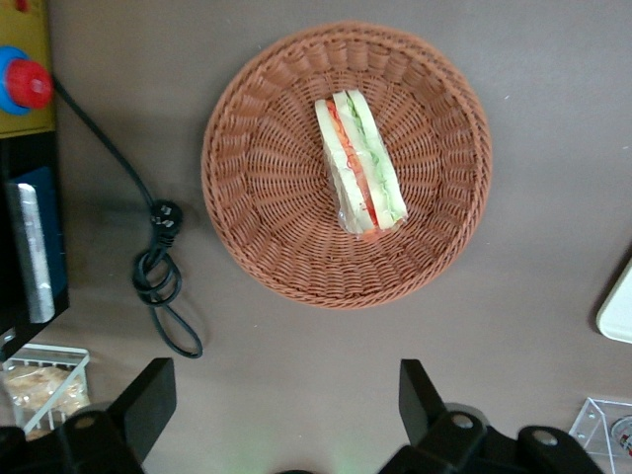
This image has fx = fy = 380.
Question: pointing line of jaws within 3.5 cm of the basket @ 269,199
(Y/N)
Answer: N

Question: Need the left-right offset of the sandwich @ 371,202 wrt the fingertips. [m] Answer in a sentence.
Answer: The lateral move that lines the hand up with the sandwich @ 371,202 is 0.060 m right.

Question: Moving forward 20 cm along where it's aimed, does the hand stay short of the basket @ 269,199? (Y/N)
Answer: Y

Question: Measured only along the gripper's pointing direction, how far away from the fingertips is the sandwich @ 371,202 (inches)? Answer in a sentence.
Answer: Counting only the direction the gripper points, the sandwich @ 371,202 is ahead of the jaw tips by 7.3 in.

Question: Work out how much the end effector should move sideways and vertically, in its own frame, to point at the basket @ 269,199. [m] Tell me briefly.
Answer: Move the gripper 0.043 m left and 0.054 m up.

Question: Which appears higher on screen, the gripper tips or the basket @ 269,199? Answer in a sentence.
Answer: In the image, the basket @ 269,199 appears higher than the gripper tips.

